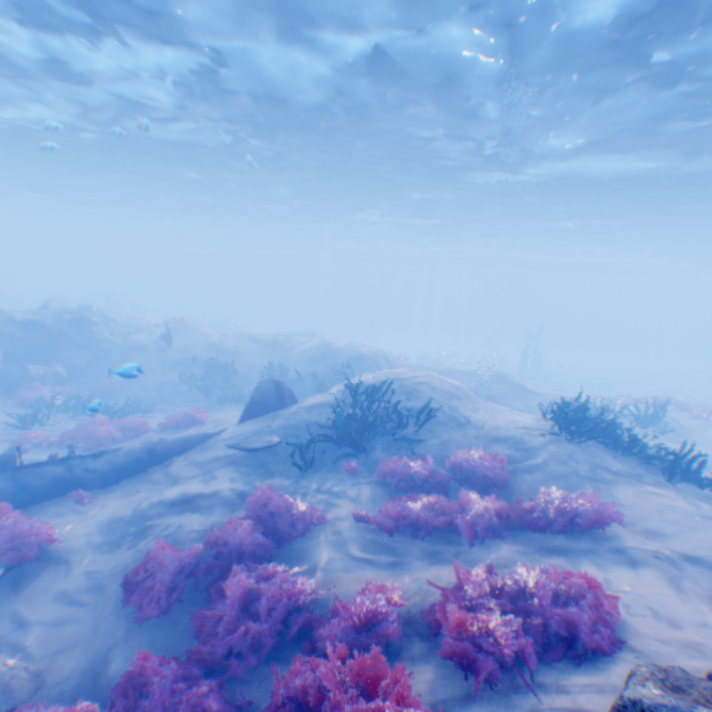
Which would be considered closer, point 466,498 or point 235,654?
point 235,654

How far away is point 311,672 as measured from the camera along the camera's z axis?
4818mm

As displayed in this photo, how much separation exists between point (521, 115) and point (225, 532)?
18465 mm

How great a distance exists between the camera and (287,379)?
69.2ft

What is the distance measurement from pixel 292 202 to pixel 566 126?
23985 mm

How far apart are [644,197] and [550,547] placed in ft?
95.3

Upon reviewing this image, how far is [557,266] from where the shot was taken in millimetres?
72167

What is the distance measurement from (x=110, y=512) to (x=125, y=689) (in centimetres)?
474

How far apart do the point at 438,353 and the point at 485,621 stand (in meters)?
49.4

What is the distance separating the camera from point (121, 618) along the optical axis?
22.9ft

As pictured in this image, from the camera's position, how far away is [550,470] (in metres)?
9.70

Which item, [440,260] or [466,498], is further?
[440,260]

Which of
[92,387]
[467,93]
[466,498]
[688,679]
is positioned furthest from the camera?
[92,387]

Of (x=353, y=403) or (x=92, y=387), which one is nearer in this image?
(x=353, y=403)

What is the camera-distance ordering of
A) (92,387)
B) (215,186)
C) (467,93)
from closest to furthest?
(467,93) → (92,387) → (215,186)

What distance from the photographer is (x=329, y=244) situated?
66.4m

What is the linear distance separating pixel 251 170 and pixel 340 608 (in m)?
28.7

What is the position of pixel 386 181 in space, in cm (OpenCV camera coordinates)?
(191, -1083, 3000)

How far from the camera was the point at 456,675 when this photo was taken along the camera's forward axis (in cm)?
489

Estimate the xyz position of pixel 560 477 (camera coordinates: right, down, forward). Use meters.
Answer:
(4.23, 2.55, 9.47)

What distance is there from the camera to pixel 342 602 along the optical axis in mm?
6107

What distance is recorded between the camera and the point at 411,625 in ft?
19.1

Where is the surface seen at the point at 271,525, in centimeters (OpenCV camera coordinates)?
(-152, 310, 822)
